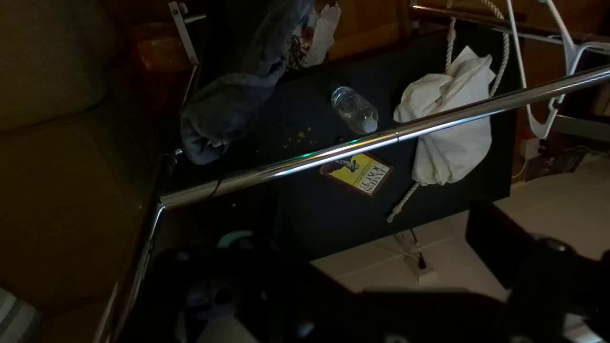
- Depth estimate for the point at (351, 247), please. Use metres.
- Roughly 1.056 meters.
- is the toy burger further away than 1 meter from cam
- I can't answer that: there isn't a toy burger in the photo.
- Looking at this photo, what's the depth of the point at (518, 47), in metres?
- It's 0.741 meters away.
